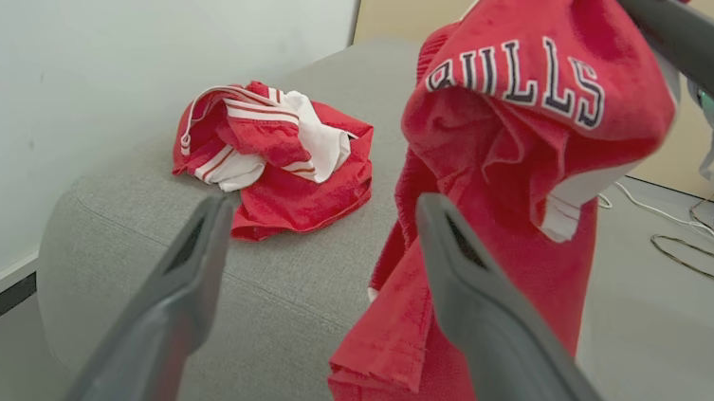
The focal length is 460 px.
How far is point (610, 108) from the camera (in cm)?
15.5
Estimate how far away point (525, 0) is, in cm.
16.5
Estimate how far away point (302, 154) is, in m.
0.422
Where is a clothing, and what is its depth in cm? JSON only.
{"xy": [268, 145], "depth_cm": 42.5}
